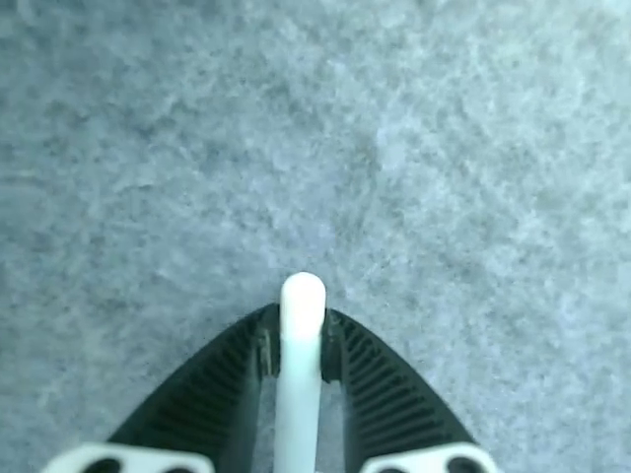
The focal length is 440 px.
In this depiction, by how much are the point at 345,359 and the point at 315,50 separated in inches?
3.00

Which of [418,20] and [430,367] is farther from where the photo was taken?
[430,367]

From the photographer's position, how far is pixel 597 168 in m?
0.121

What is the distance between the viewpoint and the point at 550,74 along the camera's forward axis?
0.113 m

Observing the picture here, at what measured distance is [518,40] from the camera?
0.111 metres

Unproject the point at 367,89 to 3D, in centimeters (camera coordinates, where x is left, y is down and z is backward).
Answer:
(-1.0, -3.8, -11.4)

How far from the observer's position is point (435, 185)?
0.400 ft

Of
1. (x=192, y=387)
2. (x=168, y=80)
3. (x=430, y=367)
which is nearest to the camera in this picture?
(x=192, y=387)

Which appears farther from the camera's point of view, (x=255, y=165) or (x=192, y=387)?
(x=255, y=165)

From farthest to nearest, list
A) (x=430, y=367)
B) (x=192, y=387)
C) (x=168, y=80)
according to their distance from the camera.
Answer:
(x=430, y=367), (x=168, y=80), (x=192, y=387)

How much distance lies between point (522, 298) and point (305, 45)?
0.308ft

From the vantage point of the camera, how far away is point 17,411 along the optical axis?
0.144 metres

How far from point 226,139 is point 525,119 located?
7.9 centimetres

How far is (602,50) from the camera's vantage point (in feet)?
0.367

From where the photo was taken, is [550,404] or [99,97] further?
[550,404]

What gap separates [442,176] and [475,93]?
0.074 feet

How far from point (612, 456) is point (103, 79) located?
19.9cm

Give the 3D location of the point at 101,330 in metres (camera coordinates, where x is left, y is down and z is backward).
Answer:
(0.068, 0.028, -0.135)

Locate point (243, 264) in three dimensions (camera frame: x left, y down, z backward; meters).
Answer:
(0.025, 0.008, -0.129)

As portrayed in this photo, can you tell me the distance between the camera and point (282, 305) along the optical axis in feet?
0.398

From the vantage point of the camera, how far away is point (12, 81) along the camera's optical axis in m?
0.113

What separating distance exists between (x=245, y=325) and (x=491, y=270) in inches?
2.83

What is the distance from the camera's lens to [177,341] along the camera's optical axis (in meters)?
0.136
